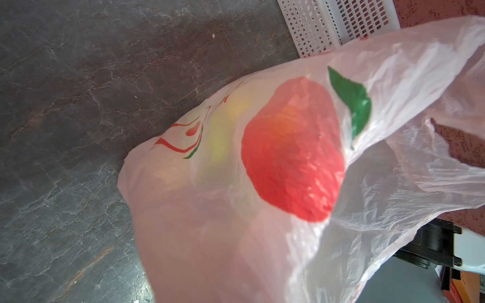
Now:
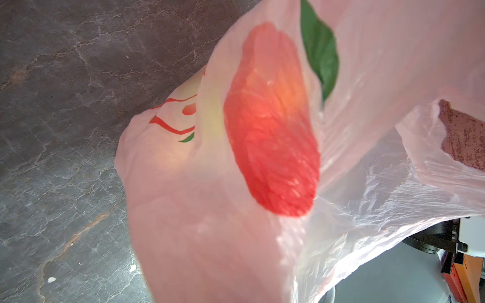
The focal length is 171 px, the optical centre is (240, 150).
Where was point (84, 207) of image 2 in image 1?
[90, 242]
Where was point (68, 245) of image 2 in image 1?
[71, 283]
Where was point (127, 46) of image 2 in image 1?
[136, 88]
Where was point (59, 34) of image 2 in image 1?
[76, 80]
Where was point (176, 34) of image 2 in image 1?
[180, 75]
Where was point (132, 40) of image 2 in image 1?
[141, 82]
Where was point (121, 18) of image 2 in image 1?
[132, 64]
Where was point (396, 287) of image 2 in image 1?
out of view
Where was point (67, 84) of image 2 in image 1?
[80, 124]
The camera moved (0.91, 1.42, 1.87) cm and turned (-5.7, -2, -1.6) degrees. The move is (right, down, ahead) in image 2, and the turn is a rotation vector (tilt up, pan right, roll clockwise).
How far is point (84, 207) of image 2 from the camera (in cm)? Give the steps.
Same point in image 1: (90, 242)
Lens distortion: small, but non-square pixels can throw off triangulation
Depth by eye ≈ 20.6 cm
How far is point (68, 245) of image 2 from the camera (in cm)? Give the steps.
Same point in image 1: (71, 283)
Lens distortion: small, but non-square pixels can throw off triangulation
Depth by eye ≈ 20.0 cm
